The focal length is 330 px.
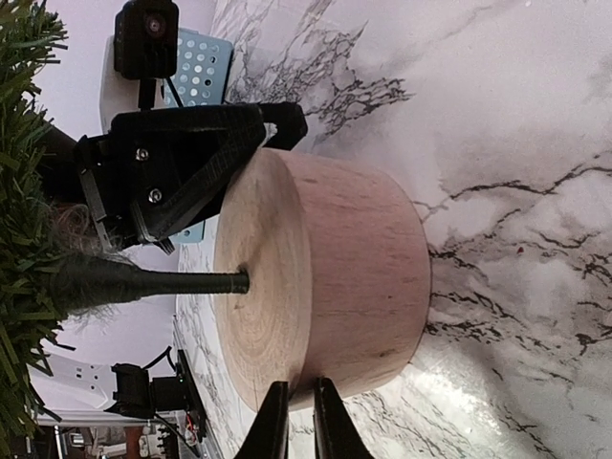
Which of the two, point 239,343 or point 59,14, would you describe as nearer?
point 239,343

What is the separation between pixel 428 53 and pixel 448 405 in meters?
0.130

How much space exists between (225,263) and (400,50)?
0.413ft

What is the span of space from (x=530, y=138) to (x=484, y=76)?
28mm

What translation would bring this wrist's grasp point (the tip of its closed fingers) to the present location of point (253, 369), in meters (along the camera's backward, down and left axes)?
(-0.023, 0.002, 0.018)

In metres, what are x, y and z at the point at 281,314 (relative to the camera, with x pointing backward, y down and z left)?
(-0.099, 0.027, 0.005)

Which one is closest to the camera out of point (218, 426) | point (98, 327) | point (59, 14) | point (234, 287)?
point (234, 287)

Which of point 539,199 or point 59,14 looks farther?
point 59,14

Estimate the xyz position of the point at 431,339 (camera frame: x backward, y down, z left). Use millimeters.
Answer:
(-105, 40, -47)

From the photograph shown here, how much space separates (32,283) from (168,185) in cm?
8.4

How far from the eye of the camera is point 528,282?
0.076 metres

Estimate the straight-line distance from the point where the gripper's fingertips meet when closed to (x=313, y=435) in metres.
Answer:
0.101

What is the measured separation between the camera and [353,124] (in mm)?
153

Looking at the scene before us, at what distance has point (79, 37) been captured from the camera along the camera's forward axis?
19.17 inches

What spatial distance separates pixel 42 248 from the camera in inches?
3.36

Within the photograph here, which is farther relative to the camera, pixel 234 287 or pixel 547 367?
pixel 234 287

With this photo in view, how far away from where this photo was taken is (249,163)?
0.131 metres

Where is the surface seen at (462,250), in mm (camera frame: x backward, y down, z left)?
(-97, 7, -53)

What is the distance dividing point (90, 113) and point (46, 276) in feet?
1.987

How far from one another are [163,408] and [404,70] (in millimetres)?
567

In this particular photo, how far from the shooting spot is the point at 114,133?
142mm

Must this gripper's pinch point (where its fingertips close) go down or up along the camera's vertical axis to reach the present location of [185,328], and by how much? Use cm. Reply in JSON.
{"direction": "down", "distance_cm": 12.7}

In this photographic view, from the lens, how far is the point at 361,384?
0.353 ft

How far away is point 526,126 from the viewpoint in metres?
0.077

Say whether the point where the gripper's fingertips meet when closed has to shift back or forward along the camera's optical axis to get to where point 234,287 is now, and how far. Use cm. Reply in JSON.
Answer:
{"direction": "forward", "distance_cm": 3.0}

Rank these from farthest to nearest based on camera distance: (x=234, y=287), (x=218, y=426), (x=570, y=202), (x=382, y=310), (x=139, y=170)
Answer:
1. (x=218, y=426)
2. (x=139, y=170)
3. (x=234, y=287)
4. (x=382, y=310)
5. (x=570, y=202)

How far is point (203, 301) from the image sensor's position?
1.378 feet
